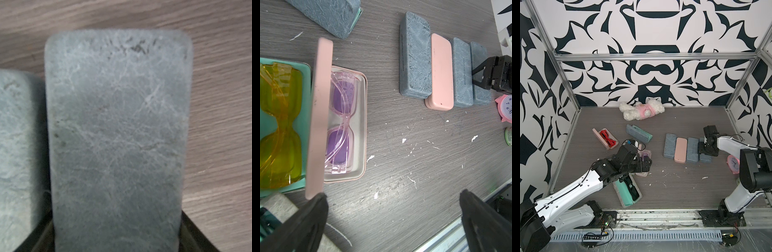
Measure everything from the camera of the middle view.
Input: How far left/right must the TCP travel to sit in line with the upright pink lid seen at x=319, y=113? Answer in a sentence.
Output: The lateral move that lines the hand up with the upright pink lid seen at x=319, y=113 is 2.9 inches left.
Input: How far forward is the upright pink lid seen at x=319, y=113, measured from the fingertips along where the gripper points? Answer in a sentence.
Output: The axial distance from the jaws to the upright pink lid seen at x=319, y=113 is 2.7 inches.
